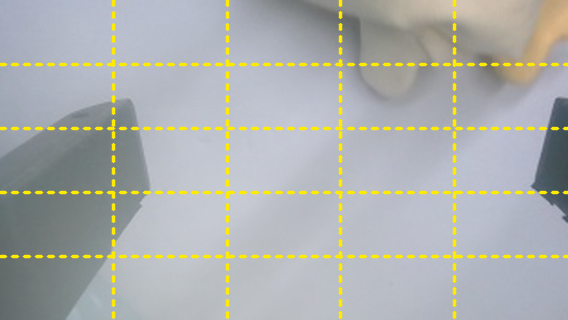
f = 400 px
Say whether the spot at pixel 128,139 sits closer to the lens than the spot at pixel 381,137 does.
Yep.

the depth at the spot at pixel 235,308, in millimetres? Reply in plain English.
Roughly 160 mm from the viewpoint.

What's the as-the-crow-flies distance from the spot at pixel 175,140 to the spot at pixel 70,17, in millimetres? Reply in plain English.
70 mm or so.

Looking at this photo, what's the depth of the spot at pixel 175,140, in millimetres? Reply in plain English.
I'd say 167 mm.

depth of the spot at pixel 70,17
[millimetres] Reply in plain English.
I'd estimate 173 mm.

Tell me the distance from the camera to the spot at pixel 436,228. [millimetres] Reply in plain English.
Looks like 167 mm.

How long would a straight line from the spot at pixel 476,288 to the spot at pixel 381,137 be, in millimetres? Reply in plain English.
76 mm

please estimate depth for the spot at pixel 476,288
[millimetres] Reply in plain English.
It's roughly 164 mm from the lens.

